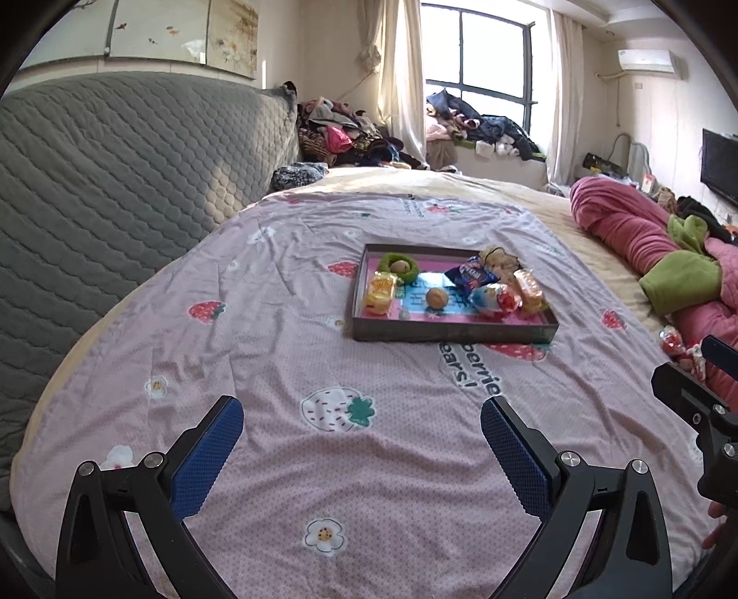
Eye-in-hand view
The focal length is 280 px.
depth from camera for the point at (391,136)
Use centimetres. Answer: Around 217.2 centimetres
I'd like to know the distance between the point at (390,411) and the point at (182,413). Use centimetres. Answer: Around 22.7 centimetres
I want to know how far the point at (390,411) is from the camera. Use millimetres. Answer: Around 277 millimetres
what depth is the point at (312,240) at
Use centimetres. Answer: Around 61.5 centimetres
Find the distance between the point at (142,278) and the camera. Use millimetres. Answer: Around 500 millimetres
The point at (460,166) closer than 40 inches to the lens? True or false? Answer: False
